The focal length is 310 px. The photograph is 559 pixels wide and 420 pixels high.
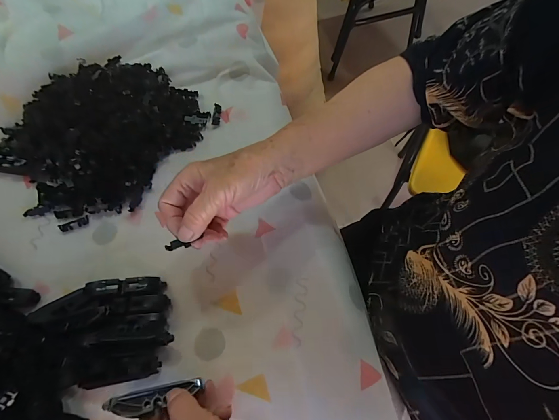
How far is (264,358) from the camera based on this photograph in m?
0.320

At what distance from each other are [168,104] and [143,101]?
0.033 metres

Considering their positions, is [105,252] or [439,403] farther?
[105,252]

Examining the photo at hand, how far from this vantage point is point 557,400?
0.187 metres

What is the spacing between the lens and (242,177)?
0.272 meters

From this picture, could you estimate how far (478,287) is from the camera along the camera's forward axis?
247 millimetres

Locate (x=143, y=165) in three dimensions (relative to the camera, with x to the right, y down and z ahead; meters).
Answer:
(-0.178, -0.058, 0.399)

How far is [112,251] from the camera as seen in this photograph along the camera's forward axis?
0.374 m

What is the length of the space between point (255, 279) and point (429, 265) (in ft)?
0.609

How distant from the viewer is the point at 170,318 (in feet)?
1.119

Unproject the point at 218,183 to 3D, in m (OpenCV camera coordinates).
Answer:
(-0.053, -0.023, 0.270)

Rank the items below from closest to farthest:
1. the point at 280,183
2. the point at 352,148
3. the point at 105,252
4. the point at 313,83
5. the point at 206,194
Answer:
1. the point at 206,194
2. the point at 280,183
3. the point at 352,148
4. the point at 105,252
5. the point at 313,83

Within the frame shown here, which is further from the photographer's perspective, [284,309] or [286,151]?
[284,309]

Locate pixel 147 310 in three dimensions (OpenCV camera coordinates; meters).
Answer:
(-0.142, 0.108, 0.330)

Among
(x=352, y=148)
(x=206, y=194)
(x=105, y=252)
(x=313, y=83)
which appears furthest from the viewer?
(x=313, y=83)

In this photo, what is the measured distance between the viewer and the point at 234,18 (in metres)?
0.523

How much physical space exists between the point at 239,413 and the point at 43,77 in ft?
1.752

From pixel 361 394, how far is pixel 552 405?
0.154 metres

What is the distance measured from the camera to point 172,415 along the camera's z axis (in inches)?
9.80

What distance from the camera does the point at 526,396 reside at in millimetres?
204

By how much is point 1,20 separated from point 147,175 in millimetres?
429

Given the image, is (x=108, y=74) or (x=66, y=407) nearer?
(x=66, y=407)

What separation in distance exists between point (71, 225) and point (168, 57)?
286 millimetres
